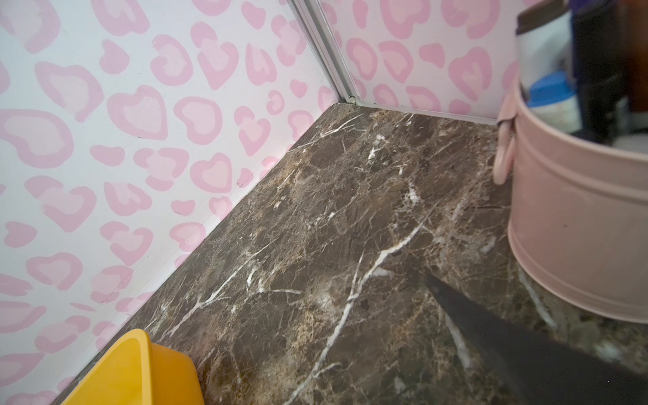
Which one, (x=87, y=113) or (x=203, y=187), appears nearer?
(x=87, y=113)

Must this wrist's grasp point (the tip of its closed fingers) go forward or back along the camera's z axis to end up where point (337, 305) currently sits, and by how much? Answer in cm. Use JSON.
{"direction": "forward", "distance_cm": 12.1}

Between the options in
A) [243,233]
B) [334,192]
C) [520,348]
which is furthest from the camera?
[243,233]

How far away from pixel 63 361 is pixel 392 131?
0.716 m

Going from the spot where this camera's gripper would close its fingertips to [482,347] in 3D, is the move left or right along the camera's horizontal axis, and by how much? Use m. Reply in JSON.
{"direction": "right", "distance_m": 0.045}

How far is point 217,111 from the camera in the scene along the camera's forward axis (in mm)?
416

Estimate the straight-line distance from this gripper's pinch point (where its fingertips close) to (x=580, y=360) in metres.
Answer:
0.075

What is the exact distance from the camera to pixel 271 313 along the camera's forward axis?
0.250 meters

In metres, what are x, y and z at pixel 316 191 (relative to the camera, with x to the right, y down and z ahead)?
(-0.008, -0.015, 0.340)

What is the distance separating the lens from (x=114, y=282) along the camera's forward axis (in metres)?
0.429

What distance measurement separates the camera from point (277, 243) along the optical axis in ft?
1.017

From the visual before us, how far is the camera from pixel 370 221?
0.253 m

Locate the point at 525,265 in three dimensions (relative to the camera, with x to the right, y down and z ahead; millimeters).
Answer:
(116, 33, 129)

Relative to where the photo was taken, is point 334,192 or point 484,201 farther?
point 334,192

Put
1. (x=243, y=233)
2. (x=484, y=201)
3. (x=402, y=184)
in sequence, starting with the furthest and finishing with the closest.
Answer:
(x=243, y=233) → (x=402, y=184) → (x=484, y=201)

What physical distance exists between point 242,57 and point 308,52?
0.139 m

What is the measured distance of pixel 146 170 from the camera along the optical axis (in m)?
0.391

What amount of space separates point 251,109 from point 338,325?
39.7 cm

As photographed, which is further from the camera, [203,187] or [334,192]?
[203,187]

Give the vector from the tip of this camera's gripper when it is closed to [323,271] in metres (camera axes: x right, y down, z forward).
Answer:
(0.001, 0.020, 0.150)

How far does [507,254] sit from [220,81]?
461mm

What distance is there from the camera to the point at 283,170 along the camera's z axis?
44.3 centimetres

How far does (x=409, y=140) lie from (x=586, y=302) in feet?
0.766

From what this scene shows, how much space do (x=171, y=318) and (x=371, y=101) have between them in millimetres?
489

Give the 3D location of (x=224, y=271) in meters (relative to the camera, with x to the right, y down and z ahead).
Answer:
(-0.148, 0.098, 0.345)

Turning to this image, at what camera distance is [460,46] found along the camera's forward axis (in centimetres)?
28.4

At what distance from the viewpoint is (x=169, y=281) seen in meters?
0.415
